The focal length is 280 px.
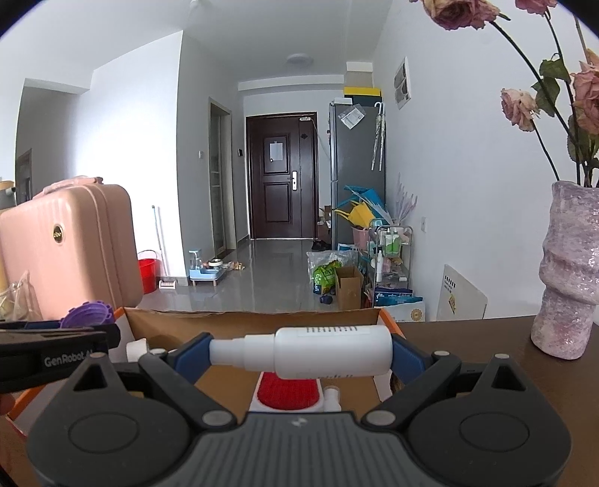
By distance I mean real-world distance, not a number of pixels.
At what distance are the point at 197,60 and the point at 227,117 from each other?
119.5 cm

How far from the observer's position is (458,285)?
1.061 m

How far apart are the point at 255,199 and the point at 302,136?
1293mm

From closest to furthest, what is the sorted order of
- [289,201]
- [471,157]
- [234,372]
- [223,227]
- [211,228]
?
[234,372] < [471,157] < [211,228] < [223,227] < [289,201]

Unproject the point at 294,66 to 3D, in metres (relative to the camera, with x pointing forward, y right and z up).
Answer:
(3.174, -0.092, 2.879)

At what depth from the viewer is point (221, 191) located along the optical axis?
11.975 feet

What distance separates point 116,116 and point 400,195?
9.705 ft

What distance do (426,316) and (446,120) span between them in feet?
3.458

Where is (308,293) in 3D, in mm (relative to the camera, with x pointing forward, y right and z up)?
(2529, 73, -207)

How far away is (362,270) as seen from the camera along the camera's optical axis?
7.453ft

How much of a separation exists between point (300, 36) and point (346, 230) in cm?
229.2

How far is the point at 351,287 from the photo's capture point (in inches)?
80.91

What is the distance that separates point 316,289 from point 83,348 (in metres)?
2.349

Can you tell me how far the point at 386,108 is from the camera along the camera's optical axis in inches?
90.23

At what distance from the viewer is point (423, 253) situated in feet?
5.120

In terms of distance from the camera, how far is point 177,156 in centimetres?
231.8

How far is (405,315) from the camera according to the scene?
4.753 ft

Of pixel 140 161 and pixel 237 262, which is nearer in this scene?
pixel 140 161

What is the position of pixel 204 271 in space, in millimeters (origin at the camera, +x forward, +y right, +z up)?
(2712, -971, -11)

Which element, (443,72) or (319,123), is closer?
(443,72)

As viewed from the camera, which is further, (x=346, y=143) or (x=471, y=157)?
(x=346, y=143)

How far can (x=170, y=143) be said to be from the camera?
223.8cm

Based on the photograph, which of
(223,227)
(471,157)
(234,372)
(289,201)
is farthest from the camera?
(289,201)
